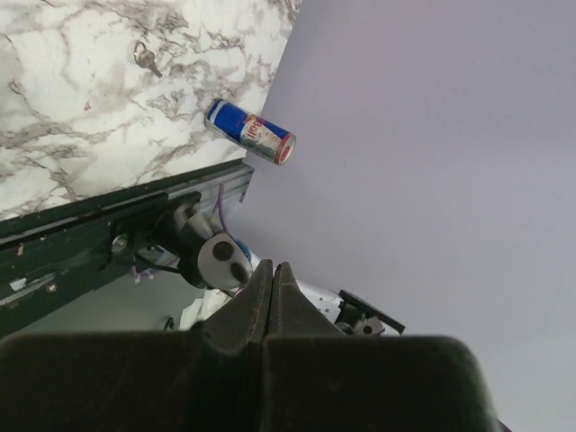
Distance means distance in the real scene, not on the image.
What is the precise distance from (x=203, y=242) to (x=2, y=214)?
0.758 ft

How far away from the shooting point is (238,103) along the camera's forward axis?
0.603m

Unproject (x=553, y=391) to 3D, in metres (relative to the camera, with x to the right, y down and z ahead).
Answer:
(0.540, 0.350, 0.715)

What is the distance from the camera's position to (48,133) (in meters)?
0.314

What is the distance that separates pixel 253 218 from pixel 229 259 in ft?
1.142

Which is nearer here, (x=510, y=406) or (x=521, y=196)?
(x=521, y=196)

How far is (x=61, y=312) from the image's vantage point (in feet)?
1.493

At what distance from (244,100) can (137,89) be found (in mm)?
261

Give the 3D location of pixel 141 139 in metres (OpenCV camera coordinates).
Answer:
(-0.183, -0.099, 0.431)

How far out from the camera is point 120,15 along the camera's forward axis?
31.8 cm

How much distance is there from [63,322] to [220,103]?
37.6cm

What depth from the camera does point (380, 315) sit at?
593 millimetres

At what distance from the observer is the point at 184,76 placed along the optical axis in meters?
0.441

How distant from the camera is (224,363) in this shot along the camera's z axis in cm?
4.5

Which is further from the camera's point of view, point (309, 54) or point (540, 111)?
point (309, 54)

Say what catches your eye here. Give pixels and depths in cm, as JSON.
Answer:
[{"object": "blue can", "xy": [250, 131], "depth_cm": 51.2}, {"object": "key", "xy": [144, 58], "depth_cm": 36.7}]

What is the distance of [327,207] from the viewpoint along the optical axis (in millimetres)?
772

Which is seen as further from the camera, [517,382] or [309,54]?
[517,382]
